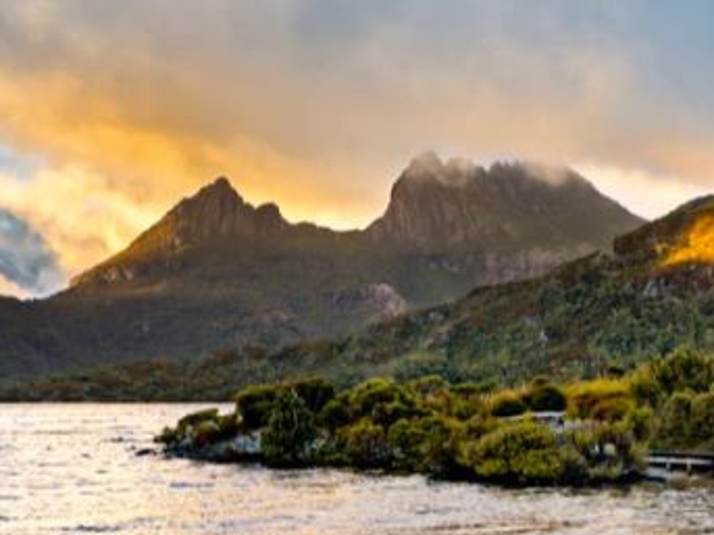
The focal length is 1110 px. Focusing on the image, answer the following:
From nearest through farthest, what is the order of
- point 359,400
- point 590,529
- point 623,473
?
point 590,529, point 623,473, point 359,400

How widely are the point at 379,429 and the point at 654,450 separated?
14.9 m

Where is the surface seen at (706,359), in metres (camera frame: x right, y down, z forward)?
(19.48, 5.14, 61.89)

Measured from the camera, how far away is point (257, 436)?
231ft

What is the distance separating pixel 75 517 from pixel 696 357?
36.9 metres

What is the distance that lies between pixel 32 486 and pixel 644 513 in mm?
28386

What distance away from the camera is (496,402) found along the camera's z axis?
6684 centimetres

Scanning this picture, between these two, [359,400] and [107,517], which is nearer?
[107,517]

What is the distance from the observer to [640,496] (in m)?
40.4

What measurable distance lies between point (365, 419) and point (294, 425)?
4.50 meters

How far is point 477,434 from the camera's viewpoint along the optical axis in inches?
2116

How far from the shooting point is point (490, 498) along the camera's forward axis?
41.2 meters

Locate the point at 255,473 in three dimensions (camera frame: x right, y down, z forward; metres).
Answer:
(-5.36, 10.85, 58.13)

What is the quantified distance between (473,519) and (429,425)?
2363cm

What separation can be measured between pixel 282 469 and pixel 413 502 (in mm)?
22111

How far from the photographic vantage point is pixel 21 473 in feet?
189

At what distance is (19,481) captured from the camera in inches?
2067

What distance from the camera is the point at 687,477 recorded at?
4762 cm

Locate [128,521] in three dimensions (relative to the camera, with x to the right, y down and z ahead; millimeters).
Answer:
(-7400, 8218, 35723)

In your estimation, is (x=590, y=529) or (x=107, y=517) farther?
(x=107, y=517)

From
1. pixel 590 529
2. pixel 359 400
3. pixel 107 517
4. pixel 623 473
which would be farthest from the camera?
pixel 359 400

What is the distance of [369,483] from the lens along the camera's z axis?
161 ft
